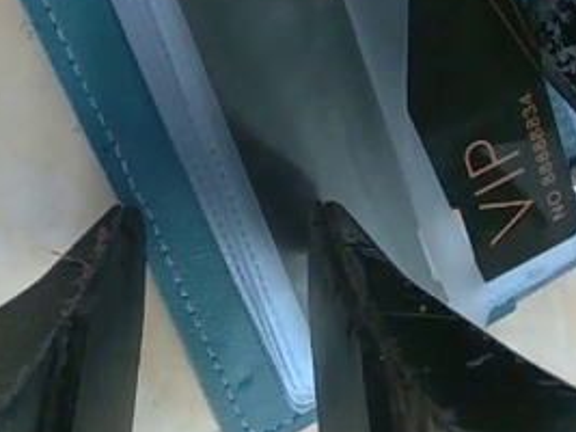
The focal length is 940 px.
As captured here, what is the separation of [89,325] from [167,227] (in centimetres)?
6.0

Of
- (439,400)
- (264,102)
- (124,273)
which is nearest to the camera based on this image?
(439,400)

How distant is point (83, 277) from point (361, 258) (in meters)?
0.034

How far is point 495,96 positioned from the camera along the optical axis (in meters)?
0.163

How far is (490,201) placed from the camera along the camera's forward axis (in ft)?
0.554

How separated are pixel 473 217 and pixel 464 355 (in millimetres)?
82

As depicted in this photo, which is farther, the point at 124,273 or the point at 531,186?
the point at 531,186

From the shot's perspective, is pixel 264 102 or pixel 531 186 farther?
pixel 531 186

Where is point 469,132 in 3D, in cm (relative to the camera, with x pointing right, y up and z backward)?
(3.1, 1.5, -16.3)

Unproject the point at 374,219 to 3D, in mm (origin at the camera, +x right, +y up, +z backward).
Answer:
(15, 0, -163)

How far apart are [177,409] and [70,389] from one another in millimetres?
86

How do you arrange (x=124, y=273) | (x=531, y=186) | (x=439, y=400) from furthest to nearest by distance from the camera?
(x=531, y=186) > (x=124, y=273) > (x=439, y=400)

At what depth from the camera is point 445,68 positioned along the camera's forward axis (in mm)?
158

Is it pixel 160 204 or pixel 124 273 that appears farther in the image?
pixel 160 204

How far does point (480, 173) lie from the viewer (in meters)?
0.166

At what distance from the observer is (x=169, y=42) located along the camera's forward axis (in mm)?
142

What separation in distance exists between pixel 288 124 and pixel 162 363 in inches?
1.83

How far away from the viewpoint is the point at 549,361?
19.1cm

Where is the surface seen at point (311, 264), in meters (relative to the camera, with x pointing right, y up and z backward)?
(0.003, -0.007, -0.143)

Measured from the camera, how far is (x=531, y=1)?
0.512ft

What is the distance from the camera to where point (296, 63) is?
150 mm

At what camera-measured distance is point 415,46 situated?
155 millimetres

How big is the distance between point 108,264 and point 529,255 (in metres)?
0.091
